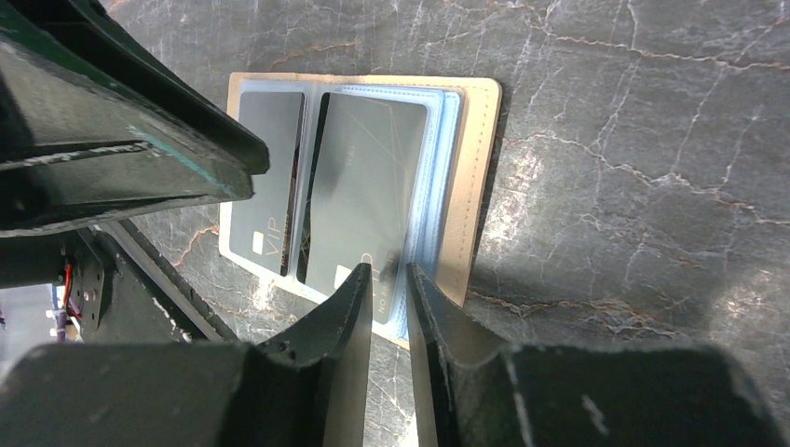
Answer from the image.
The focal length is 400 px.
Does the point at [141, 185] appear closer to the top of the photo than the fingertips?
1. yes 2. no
1
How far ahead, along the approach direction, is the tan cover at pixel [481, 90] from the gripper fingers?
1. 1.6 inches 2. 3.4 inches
1
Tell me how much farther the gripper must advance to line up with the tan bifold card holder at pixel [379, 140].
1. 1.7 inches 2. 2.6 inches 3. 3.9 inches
1
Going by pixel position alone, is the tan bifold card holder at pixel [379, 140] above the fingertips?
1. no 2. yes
2
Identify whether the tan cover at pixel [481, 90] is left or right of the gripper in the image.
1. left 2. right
2
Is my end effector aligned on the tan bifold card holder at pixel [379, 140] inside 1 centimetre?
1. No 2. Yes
1
